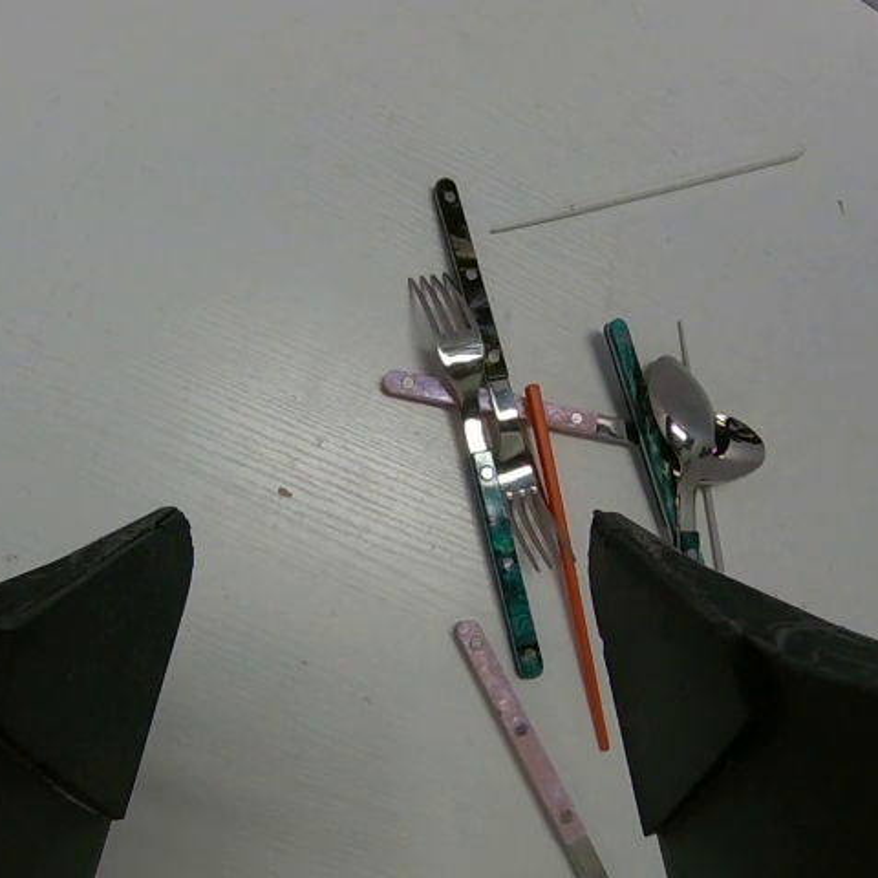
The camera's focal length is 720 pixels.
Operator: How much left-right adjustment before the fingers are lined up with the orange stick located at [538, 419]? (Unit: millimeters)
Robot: I'd say 69 millimeters right.
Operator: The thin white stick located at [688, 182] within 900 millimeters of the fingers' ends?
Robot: Yes.
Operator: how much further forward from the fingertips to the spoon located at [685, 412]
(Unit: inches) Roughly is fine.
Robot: 7 inches from the fingertips.
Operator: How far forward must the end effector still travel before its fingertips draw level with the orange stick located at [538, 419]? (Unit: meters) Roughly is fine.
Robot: 0.16 meters from the fingertips.
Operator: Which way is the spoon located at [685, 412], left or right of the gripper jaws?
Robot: Right, I think.
